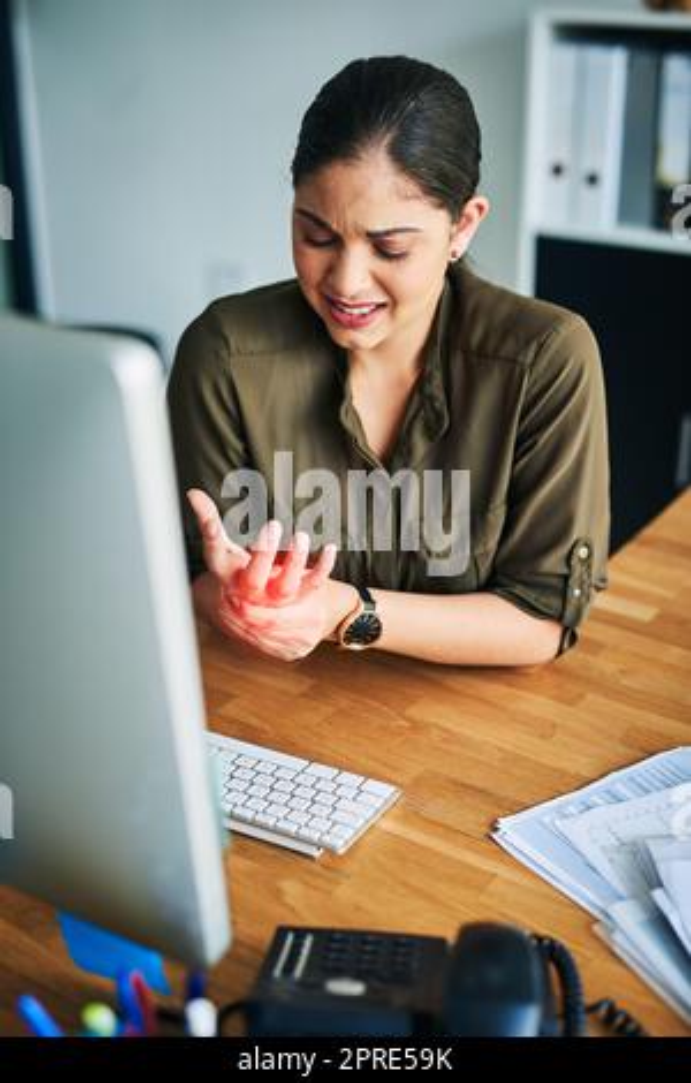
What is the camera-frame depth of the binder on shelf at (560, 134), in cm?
278.3
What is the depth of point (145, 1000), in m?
0.82
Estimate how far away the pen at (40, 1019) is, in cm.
79.1
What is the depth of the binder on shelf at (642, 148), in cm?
271.3
